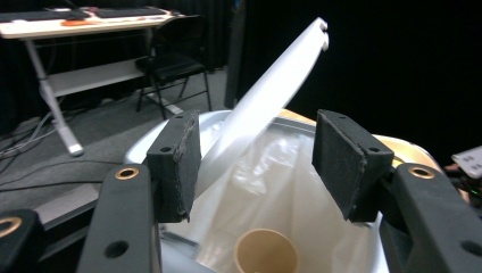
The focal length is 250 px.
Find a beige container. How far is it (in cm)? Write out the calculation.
Pixel: (265, 250)
Edge pixels: (234, 250), (296, 250)
Apparent size = 296 − 234 = 62 px
Actual size ≈ 7.2 cm
Distance = focal length × actual size ÷ apparent size = 250 × 7.2 ÷ 62 = 29.0 cm
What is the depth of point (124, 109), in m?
2.073
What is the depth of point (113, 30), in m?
1.309
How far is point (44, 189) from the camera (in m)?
1.317
